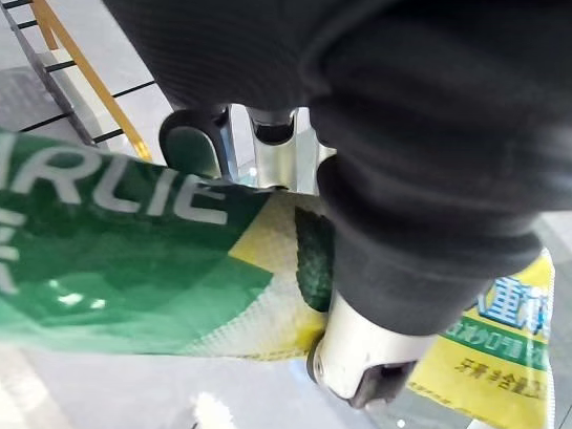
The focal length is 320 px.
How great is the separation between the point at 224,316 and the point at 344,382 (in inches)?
1.49

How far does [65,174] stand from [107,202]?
0.012 meters

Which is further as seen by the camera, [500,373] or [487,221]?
[500,373]

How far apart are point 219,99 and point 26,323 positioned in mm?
73

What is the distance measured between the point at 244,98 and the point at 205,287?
0.050 meters

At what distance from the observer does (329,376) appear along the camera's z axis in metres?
0.087

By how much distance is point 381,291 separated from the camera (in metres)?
0.067

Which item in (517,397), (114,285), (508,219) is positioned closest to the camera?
(508,219)

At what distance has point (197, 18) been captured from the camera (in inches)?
2.48

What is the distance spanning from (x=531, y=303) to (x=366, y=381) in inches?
3.42

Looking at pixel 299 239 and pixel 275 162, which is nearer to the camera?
pixel 299 239

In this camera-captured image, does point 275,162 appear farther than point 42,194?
Yes

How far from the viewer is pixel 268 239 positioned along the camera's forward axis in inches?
3.48

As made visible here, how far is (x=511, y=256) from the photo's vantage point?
59 mm

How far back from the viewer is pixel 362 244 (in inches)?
2.53

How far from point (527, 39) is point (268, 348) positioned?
9.3cm

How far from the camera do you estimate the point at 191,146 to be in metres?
0.111

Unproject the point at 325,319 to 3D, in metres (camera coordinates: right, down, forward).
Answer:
(0.012, 0.031, 0.091)

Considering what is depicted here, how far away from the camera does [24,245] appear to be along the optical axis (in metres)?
0.077

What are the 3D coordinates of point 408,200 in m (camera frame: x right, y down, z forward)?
(0.024, -0.003, 0.061)

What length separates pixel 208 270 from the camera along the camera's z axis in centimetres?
8.5

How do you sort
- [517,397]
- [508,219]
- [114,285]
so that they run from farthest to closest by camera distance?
[517,397]
[114,285]
[508,219]

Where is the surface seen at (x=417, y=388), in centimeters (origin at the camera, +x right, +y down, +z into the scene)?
(5.1, 6.8, 11.5)
